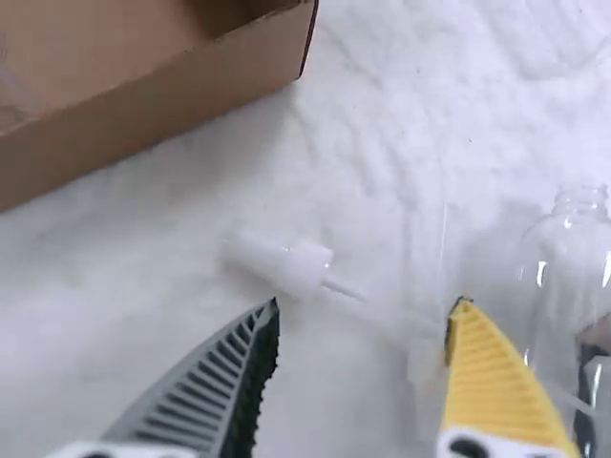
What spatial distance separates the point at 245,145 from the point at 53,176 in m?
0.073

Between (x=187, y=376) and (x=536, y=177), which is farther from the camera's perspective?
(x=536, y=177)

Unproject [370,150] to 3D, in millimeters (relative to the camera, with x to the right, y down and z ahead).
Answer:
(30, -33, 183)

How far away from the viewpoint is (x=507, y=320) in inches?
7.25

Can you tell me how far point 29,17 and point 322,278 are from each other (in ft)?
0.547

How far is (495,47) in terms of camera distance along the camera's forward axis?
0.655 feet

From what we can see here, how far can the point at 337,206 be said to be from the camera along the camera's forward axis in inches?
6.97

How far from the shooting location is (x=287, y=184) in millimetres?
175

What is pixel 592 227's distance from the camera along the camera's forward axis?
19.2cm

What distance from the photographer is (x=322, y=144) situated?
0.590ft

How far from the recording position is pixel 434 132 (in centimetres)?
18.9

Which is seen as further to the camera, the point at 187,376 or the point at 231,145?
the point at 231,145

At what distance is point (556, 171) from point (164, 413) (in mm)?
195

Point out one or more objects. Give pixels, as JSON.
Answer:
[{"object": "cardboard box", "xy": [144, 94]}]

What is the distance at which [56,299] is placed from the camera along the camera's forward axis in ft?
0.530

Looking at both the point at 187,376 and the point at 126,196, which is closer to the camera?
the point at 187,376

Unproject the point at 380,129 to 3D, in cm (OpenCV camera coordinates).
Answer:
(3.5, -4.2, 18.5)

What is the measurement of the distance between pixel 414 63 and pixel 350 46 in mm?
30
